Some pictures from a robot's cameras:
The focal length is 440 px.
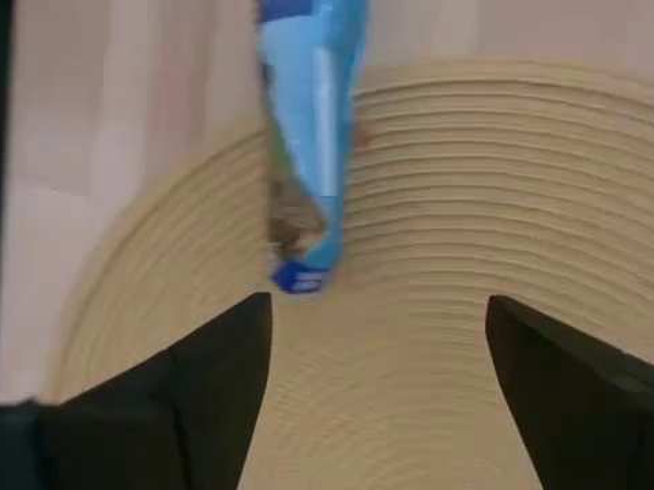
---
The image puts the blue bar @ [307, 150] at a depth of 13.4 cm.
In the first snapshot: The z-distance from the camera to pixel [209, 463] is 7.0 cm.
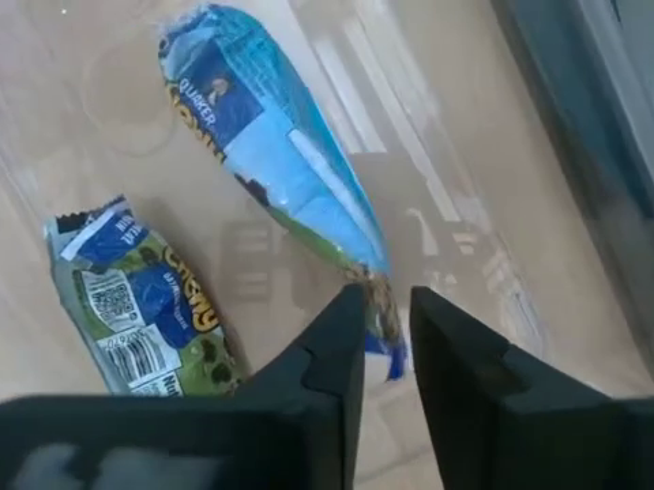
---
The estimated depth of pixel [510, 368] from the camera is 6.7 cm.
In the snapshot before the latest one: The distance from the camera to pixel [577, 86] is 14.7 cm.
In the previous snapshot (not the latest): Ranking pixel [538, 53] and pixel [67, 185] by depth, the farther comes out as pixel [67, 185].
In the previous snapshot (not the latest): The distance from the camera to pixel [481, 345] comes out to 16.9 cm.
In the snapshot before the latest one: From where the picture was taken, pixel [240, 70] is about 17.7 cm away.
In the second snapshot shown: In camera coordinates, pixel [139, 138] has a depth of 17.9 cm.
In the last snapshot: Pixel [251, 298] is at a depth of 18.5 cm.
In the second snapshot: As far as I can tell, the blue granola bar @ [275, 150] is 12.4 cm from the camera.
